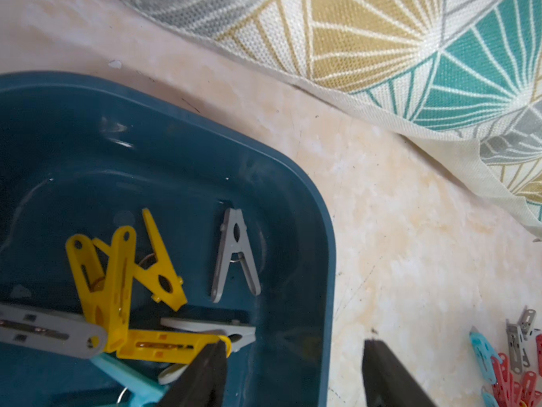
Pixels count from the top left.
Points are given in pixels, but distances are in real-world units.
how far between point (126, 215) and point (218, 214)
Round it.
roughly 5 cm
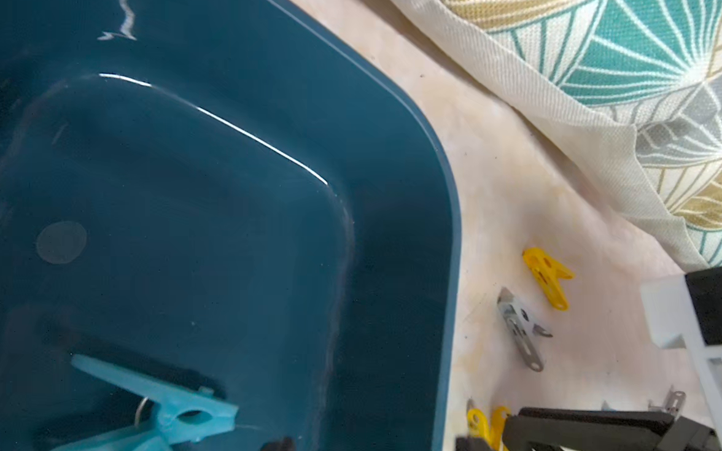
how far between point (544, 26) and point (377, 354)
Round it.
roughly 15 cm
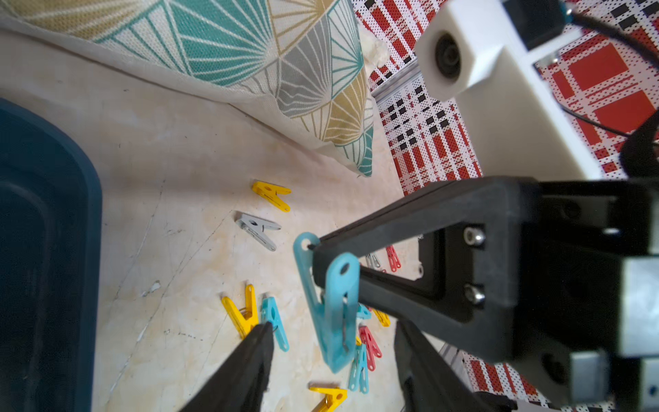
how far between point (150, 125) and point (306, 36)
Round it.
roughly 17 cm
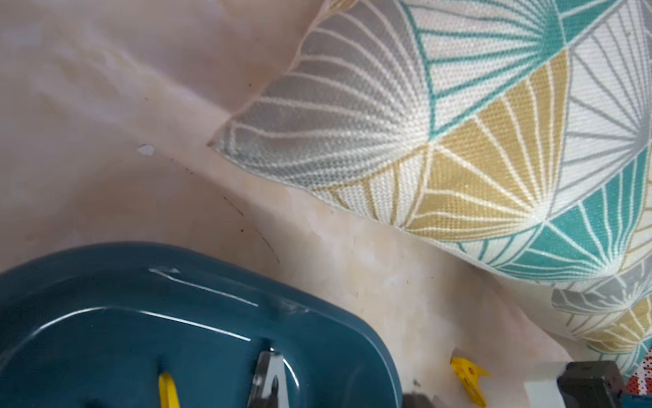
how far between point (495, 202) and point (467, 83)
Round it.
roughly 5 cm
